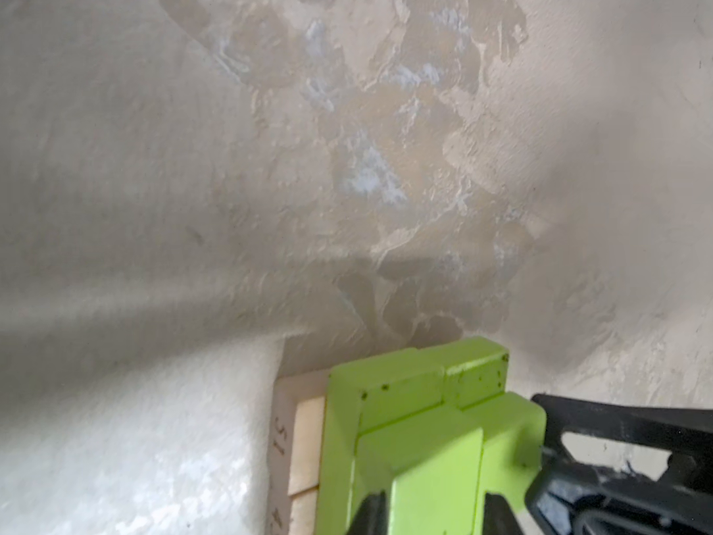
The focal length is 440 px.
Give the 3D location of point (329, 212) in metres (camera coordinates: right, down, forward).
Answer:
(-0.007, -0.015, 0.132)

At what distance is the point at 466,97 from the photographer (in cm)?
15.0

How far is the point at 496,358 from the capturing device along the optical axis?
140 millimetres

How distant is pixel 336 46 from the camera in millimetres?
121

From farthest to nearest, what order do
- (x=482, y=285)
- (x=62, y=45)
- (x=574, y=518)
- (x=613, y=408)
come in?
1. (x=482, y=285)
2. (x=613, y=408)
3. (x=574, y=518)
4. (x=62, y=45)

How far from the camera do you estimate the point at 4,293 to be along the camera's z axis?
3.91 inches

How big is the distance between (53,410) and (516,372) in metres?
0.165

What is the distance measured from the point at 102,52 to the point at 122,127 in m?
0.014

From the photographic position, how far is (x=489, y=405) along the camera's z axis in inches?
5.31

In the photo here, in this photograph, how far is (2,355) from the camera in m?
0.102

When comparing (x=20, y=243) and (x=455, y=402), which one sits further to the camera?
(x=455, y=402)

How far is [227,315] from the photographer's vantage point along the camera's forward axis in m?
0.123

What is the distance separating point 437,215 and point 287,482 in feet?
0.288

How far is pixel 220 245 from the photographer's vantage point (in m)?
0.118

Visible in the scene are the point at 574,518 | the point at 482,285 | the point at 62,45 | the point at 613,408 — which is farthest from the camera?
the point at 482,285

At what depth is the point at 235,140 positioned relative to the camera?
114mm

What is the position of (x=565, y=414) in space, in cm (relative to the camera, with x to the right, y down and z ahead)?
(7.1, 4.7, 14.4)

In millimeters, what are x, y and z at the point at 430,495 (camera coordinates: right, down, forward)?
(19, 51, 111)

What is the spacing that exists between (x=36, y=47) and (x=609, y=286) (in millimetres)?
256

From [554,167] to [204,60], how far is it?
147 mm

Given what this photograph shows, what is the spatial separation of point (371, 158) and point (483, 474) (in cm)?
9.1

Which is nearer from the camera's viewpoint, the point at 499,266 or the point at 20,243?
the point at 20,243
